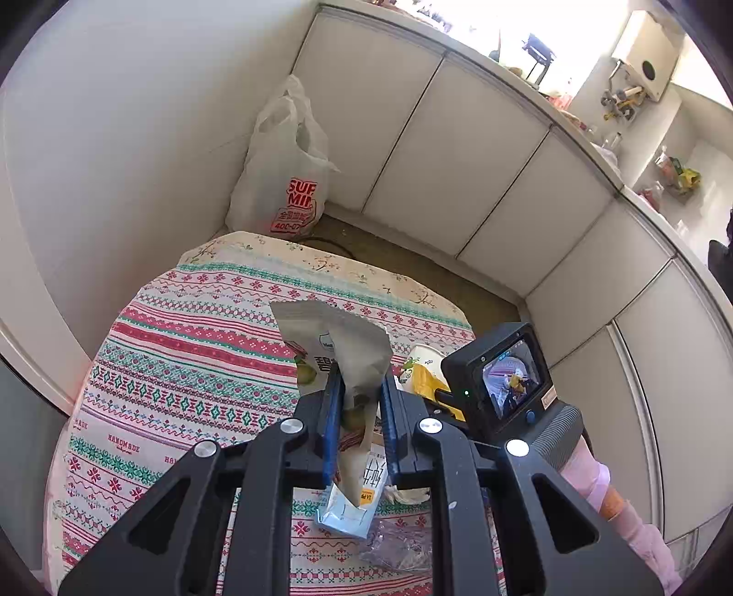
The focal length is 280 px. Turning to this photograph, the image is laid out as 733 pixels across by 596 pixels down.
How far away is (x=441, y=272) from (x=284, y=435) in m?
1.100

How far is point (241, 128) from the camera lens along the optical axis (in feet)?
1.898

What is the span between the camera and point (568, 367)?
0.766 metres

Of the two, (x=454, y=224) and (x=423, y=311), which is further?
(x=454, y=224)

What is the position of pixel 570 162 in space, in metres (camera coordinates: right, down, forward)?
(0.712, -0.482, 0.680)

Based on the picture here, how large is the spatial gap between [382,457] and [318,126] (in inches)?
32.04

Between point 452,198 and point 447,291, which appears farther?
point 447,291

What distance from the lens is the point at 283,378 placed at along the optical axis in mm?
320

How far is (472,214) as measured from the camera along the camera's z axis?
913 millimetres

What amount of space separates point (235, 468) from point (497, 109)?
3.152 feet

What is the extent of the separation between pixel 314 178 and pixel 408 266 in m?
0.480

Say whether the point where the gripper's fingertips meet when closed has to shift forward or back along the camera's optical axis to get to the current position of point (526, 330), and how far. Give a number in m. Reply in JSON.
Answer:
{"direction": "forward", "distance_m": 0.070}

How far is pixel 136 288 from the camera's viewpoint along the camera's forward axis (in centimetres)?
44.0

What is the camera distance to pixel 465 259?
105.7 cm

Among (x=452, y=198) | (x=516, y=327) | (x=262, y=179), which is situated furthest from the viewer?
(x=452, y=198)

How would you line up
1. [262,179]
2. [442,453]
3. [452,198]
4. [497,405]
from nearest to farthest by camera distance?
1. [442,453]
2. [497,405]
3. [262,179]
4. [452,198]

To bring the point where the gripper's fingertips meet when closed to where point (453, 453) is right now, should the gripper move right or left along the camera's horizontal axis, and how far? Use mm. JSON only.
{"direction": "right", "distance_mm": 23}

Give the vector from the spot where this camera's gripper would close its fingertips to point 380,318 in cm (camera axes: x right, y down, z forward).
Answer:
(3.0, -1.1, 31.6)

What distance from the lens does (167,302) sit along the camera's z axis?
1.066ft

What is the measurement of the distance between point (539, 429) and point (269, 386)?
0.277 metres

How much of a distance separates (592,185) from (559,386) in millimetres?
735

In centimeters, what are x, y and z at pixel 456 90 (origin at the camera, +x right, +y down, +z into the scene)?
(27.9, -62.4, 62.1)

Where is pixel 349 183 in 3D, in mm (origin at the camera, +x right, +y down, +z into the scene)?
(-42, -408, 903)

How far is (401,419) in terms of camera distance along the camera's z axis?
0.080m

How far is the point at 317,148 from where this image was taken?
0.714 meters

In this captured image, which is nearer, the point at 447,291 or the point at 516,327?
the point at 516,327

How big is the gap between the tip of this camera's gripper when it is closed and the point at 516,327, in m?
0.145
